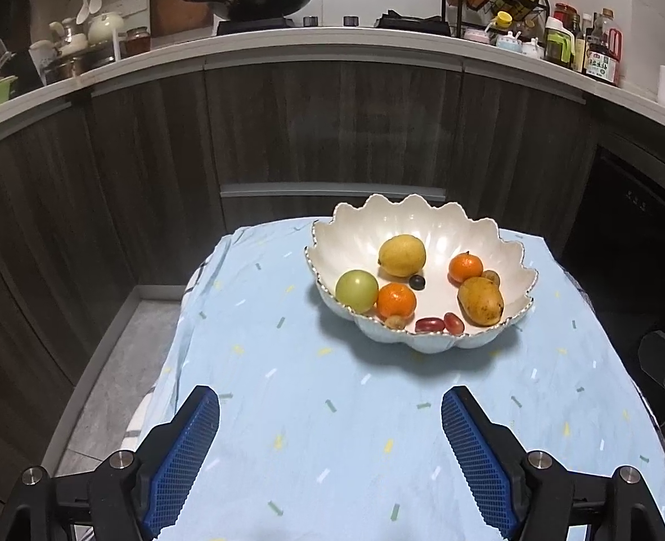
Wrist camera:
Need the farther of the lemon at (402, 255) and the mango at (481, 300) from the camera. the lemon
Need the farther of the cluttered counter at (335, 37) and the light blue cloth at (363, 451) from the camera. the cluttered counter
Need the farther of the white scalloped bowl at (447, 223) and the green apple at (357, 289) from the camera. the white scalloped bowl
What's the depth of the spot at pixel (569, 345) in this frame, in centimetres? 35.4 cm
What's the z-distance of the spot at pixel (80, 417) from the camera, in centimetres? 72.5 cm
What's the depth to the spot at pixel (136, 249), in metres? 0.966 m
